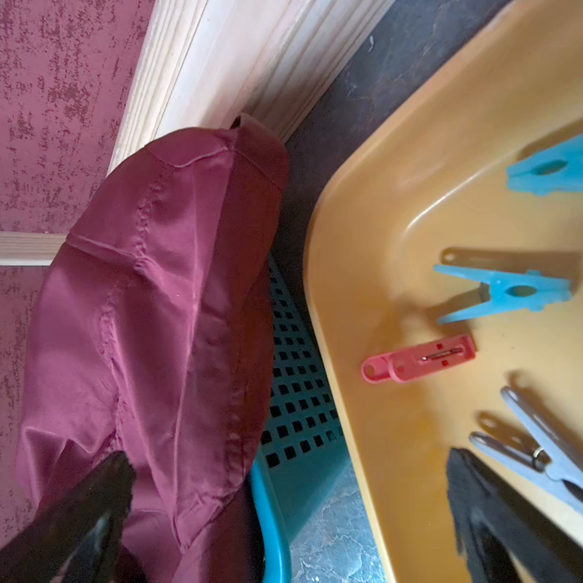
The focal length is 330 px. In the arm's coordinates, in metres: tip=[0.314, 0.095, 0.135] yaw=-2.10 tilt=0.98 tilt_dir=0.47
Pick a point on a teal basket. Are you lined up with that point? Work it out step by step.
Teal basket: at (302, 458)
Spot straight below the gripper: (469, 391)
Offset right in the picture ~ -0.059 m
Offset up in the picture ~ -0.037 m
Picture right, in the arm's axes = (cos(yaw), sin(yaw)) = (cos(-2.10), sin(-2.10)) = (-0.505, -0.863)
Picture up, in the arm's axes = (-sin(yaw), cos(yaw)) = (0.863, -0.505)
Move = offset right * picture right + offset up * picture up = -0.059 * (-0.505, -0.863) + (-0.037) * (0.863, -0.505) = (-0.002, 0.070) m
Goal = tip + move = (0.314, 0.095) + (-0.002, 0.070) = (0.312, 0.165) m
Length of the move = sqrt((-0.002)**2 + 0.070**2) = 0.070 m
Lined up (within 0.02 m)? 0.070 >= 0.02, so no
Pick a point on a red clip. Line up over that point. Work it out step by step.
Red clip: at (402, 365)
Spot straight below the gripper: (469, 391)
Offset right in the picture ~ -0.007 m
Offset up in the picture ~ 0.018 m
Picture right, in the arm's axes = (cos(yaw), sin(yaw)) = (cos(-2.10), sin(-2.10)) = (-0.505, -0.863)
Picture up, in the arm's axes = (-sin(yaw), cos(yaw)) = (0.863, -0.505)
Move = offset right * picture right + offset up * picture up = -0.007 * (-0.505, -0.863) + 0.018 * (0.863, -0.505) = (0.019, -0.003) m
Goal = tip + move = (0.314, 0.095) + (0.019, -0.003) = (0.333, 0.092) m
Length of the move = sqrt(0.019**2 + (-0.003)**2) = 0.019 m
Lined up already (within 0.02 m)? 0.019 < 0.02, so yes
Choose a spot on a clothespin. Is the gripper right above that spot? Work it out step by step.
Clothespin: at (558, 168)
Spot straight below the gripper: (469, 391)
Offset right in the picture ~ 0.038 m
Offset up in the picture ~ 0.096 m
Picture right, in the arm's axes = (cos(yaw), sin(yaw)) = (cos(-2.10), sin(-2.10)) = (-0.505, -0.863)
Picture up, in the arm's axes = (-sin(yaw), cos(yaw)) = (0.863, -0.505)
Move = offset right * picture right + offset up * picture up = 0.038 * (-0.505, -0.863) + 0.096 * (0.863, -0.505) = (0.064, -0.081) m
Goal = tip + move = (0.314, 0.095) + (0.064, -0.081) = (0.378, 0.014) m
Length of the move = sqrt(0.064**2 + (-0.081)**2) = 0.103 m
Lined up (within 0.02 m)? 0.103 >= 0.02, so no
